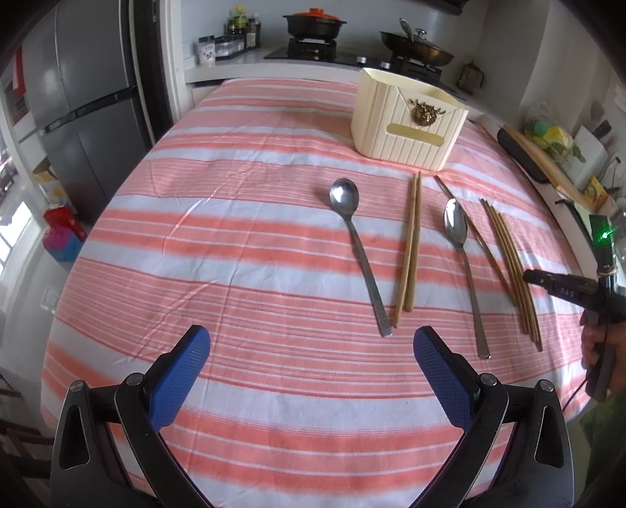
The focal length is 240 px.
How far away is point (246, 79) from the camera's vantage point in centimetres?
56.3

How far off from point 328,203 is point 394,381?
20.0 cm

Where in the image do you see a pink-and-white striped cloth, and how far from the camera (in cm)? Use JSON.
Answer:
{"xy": [234, 242], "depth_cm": 22.9}

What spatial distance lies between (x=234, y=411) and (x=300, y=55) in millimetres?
989

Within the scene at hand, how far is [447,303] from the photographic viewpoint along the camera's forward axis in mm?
212

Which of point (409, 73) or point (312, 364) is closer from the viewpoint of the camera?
point (312, 364)

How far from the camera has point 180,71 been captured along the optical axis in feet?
1.655

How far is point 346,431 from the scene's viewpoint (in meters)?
0.142

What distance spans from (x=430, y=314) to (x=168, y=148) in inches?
17.28

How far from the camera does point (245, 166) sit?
300 mm

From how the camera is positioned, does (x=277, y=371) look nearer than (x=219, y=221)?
Yes

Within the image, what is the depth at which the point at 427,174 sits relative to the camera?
0.342 m

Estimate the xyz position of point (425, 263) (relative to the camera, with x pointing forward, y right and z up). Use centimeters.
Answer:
(23.7, 12.2, -0.6)

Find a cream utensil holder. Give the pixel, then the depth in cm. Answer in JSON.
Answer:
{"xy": [407, 121], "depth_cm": 28.4}

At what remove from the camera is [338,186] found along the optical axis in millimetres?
262

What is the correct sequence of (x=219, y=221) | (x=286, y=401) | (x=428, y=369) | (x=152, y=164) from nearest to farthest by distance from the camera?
(x=428, y=369) < (x=286, y=401) < (x=219, y=221) < (x=152, y=164)

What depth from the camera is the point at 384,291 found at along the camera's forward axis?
215mm

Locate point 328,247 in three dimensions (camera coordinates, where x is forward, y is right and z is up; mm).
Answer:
(237, 17, 11)

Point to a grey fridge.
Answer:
(78,97)

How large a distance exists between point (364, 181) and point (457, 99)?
0.712 meters
